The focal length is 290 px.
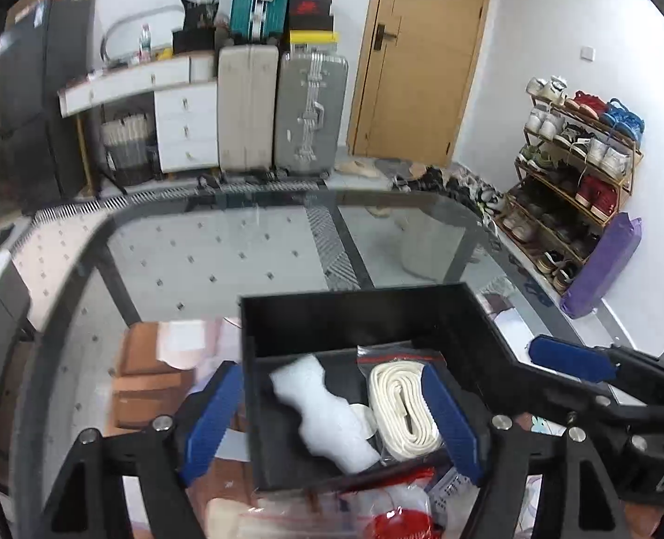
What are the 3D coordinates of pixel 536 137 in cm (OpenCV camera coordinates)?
(121.1, -81.3, 125.2)

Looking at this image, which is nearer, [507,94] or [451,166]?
[507,94]

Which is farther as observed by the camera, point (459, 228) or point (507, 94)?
point (507, 94)

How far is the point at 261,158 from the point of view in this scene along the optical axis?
1481mm

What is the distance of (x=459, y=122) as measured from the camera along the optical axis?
6.599 ft

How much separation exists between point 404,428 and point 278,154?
1545 millimetres

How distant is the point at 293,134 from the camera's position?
4.597 feet

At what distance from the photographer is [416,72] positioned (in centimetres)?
168.2

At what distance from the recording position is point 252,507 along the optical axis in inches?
5.23

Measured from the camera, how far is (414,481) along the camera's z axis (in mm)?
140

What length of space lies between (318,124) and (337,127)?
0.111 m

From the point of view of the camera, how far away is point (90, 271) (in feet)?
0.991

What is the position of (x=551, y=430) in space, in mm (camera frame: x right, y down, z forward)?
(218, 155, 186)

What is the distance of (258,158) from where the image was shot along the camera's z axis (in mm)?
1475

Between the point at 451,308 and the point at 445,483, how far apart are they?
0.144 metres

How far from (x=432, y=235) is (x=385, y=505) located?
44.3cm

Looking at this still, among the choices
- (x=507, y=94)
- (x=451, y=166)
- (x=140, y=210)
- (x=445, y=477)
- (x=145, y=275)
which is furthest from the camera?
(x=451, y=166)

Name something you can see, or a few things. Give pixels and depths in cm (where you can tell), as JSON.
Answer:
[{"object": "bagged cream strap roll", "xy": [400, 407], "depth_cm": 18.5}, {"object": "black open box", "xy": [344, 314], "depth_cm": 20.7}, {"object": "shoe rack", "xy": [577, 165]}]
